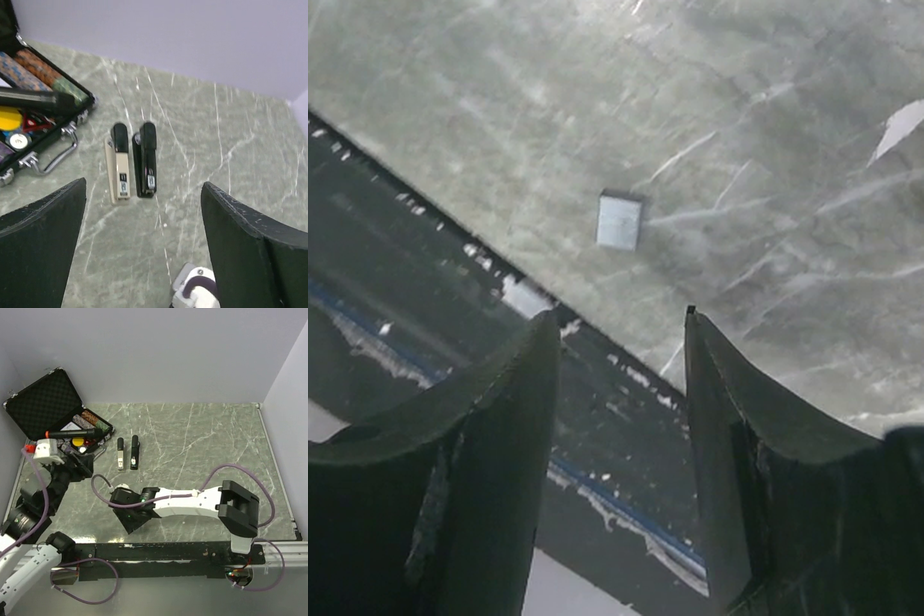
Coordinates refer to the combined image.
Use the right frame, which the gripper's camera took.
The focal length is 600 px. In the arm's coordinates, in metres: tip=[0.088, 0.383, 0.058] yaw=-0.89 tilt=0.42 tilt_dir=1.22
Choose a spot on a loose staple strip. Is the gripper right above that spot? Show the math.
Loose staple strip: pixel (620, 220)
Going straight down, the gripper lands at: (655, 244)
Error right in the picture: about -0.010 m
Error up in the picture: about 0.010 m
Picture right, in the arm's axes = (cos(yaw), sin(yaw)) = (cos(-0.89), sin(-0.89)) = (0.629, -0.777)
Picture up, in the arm's axes = (-sin(yaw), cos(yaw)) = (0.777, 0.629)
Move = error right * picture right + error up * picture up = -0.010 * (0.629, -0.777) + 0.010 * (0.777, 0.629) = (0.001, 0.014) m
Goal = tip + move = (0.088, 0.383) + (0.001, 0.014) = (0.089, 0.397) m
Distance to move = sqrt(0.001^2 + 0.014^2) = 0.014 m
Lined up (within 0.02 m)? 0.014 < 0.02, so yes
